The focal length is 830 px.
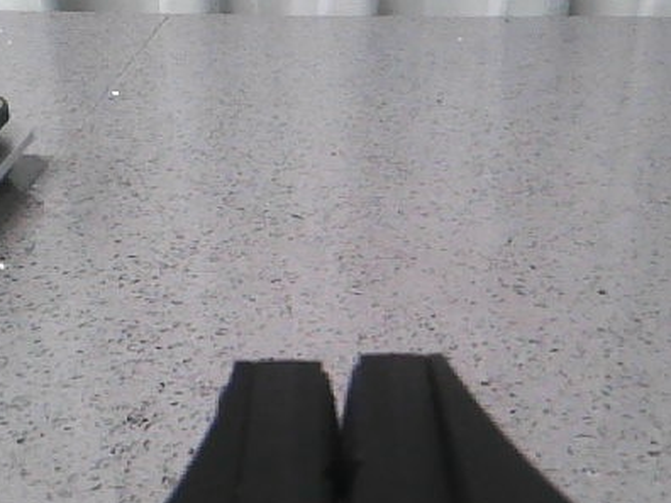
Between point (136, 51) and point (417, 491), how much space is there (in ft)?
1.752

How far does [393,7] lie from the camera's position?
2.254 feet

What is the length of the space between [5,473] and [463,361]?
137mm

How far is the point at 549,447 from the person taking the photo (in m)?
0.237

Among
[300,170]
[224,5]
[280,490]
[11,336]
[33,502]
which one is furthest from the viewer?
[224,5]

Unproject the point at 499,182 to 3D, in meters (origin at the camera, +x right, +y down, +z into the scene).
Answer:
(0.076, -0.032, 0.388)

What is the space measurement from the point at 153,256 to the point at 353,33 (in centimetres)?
35.3

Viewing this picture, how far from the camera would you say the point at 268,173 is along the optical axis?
1.295 feet

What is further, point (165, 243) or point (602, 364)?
point (165, 243)

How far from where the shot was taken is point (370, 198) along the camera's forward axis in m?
0.372

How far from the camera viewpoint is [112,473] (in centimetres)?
22.6

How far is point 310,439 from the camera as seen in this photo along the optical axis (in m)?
0.092

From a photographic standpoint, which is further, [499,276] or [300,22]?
[300,22]

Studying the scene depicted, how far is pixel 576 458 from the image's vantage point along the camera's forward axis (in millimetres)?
234

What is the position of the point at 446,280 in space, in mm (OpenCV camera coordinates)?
(41, 11, 313)

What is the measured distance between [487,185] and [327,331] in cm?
13.9

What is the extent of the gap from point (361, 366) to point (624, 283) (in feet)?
0.747

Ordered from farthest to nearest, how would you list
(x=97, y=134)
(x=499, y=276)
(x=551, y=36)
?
1. (x=551, y=36)
2. (x=97, y=134)
3. (x=499, y=276)

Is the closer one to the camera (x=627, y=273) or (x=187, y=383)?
(x=187, y=383)

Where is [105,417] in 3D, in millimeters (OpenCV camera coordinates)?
(-66, 48, 244)

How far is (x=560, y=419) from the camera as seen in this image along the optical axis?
247mm

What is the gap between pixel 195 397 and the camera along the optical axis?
252 mm

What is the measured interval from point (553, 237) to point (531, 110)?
5.98 inches
